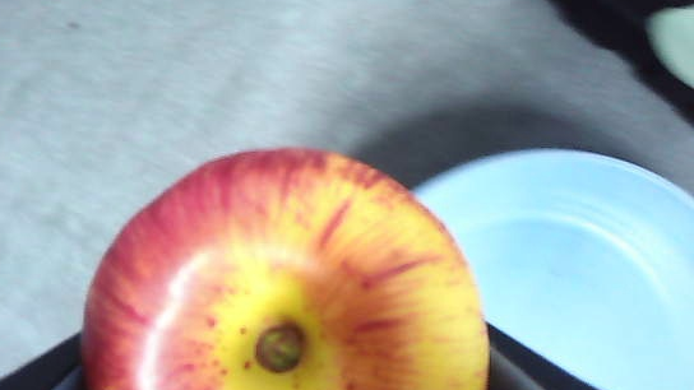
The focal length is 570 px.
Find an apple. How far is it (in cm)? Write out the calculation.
Position in the image: (283, 321)
Edges: (83, 334), (485, 331)
Apparent span = √((485 - 83)² + (334 - 331)²) = 402 px
Real span ≈ 6.4 cm
Distance = focal length · real span / apparent span = 570 · 6.4 / 402 = 9.1 cm
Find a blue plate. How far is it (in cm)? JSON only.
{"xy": [575, 238], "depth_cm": 24.5}
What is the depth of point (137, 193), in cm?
22.0
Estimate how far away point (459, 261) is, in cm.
9.3
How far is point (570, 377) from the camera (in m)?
0.099
